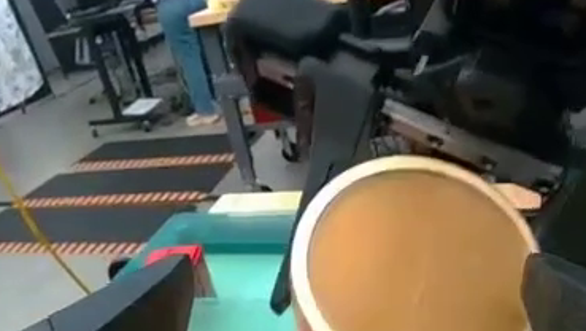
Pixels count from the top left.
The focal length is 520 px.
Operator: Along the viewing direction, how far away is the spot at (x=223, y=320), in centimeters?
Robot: 55cm
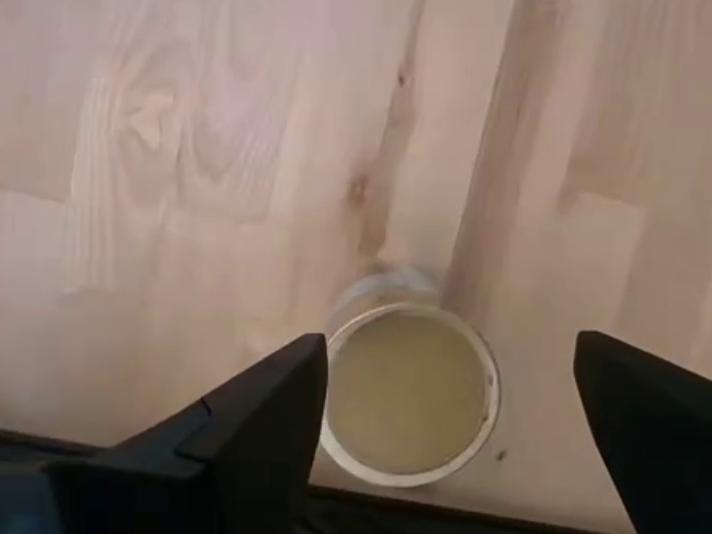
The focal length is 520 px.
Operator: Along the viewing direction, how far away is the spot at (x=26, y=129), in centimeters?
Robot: 25cm
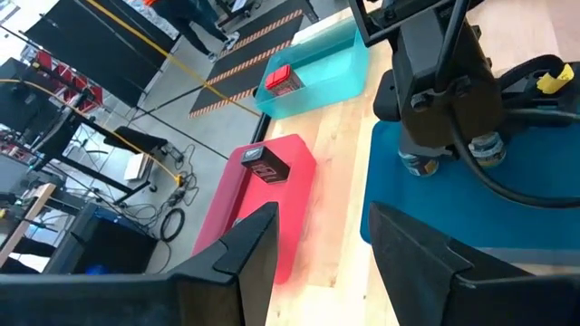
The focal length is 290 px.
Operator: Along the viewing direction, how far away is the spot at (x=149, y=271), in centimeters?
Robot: 231cm
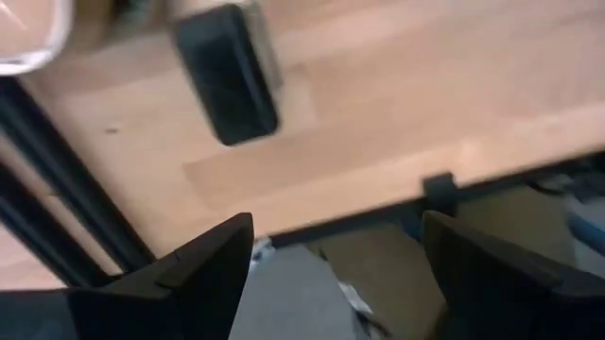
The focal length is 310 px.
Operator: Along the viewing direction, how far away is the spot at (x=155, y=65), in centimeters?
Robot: 20cm
